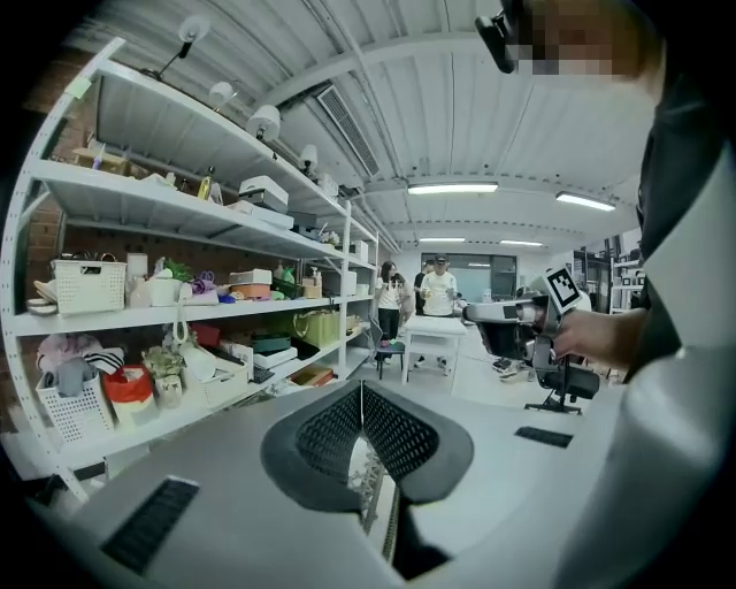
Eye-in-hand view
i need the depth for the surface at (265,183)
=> 76cm
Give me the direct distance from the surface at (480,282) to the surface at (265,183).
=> 588cm
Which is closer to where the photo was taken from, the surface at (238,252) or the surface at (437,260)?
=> the surface at (238,252)
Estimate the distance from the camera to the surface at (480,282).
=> 489cm
